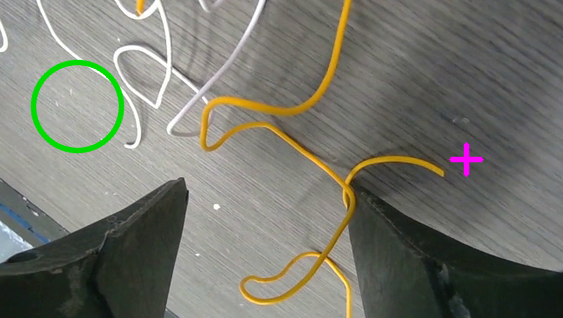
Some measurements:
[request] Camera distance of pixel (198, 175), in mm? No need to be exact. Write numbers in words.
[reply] One hundred ninety-five millimetres
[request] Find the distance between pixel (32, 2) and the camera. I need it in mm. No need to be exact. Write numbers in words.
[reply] One hundred seventy-two millimetres
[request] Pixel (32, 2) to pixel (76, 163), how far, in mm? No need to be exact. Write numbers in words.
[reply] One hundred fifteen millimetres
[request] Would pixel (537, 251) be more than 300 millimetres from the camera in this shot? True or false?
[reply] False
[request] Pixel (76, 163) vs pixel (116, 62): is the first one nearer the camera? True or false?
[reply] False
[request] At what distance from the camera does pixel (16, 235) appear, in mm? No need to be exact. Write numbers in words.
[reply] Four hundred twenty-four millimetres
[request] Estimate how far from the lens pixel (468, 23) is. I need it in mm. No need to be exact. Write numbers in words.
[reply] Ninety-eight millimetres
